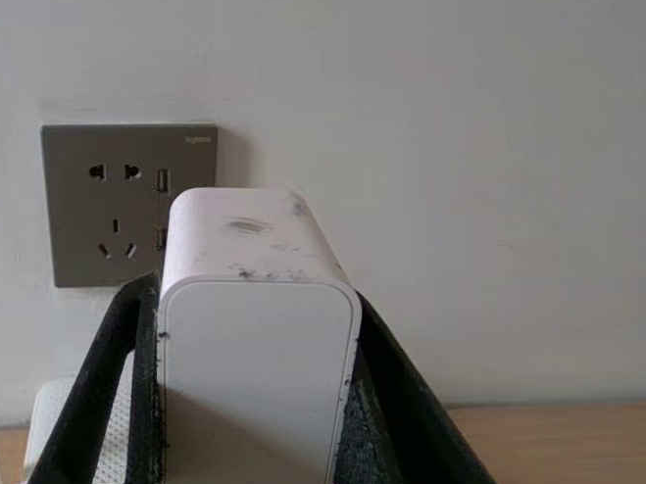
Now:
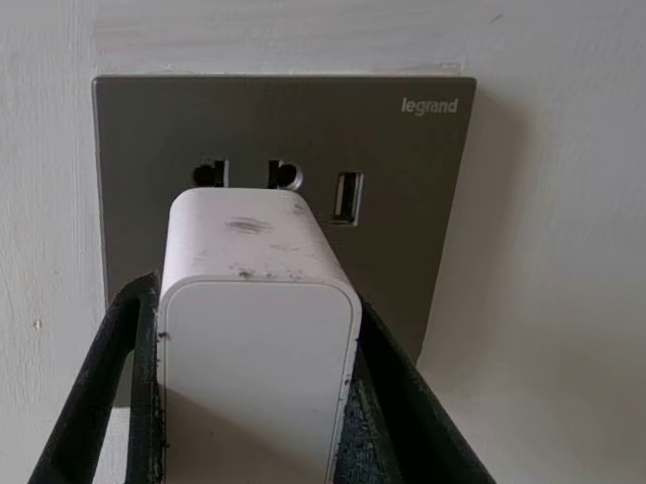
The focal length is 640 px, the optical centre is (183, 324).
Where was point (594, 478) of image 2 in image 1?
hidden
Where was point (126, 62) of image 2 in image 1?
[57, 117]
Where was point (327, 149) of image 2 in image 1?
[152, 159]
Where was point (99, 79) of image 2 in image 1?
[44, 127]
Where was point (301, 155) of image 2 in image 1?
[140, 162]
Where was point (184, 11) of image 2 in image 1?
[82, 97]
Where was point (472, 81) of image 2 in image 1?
[216, 127]
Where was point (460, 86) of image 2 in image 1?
[211, 129]
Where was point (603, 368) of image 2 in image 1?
hidden
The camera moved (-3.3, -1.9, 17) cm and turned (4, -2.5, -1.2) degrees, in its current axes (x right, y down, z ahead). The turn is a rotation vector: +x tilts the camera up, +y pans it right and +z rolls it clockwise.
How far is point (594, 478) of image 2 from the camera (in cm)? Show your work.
In image 1: hidden, so can't triangulate
Estimated depth ≈ 20.5 cm
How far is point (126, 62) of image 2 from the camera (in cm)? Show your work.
In image 1: (57, 117)
Lens distortion: small
Without the rotation = (57, 117) rotated by (-4, 2.5, 1.2) degrees = (92, 164)
Parallax in y = 164 - 62 = 102 px
Pixels from centre = 164 - 324 = -160 px
Depth = (focal length · move down - pixels from centre · move ahead) / parallax = (640 · (-1.9) - (-160) · 17) / 102 = (-1216 - (-2720)) / 102 = 1504 / 102 = 14.7 cm
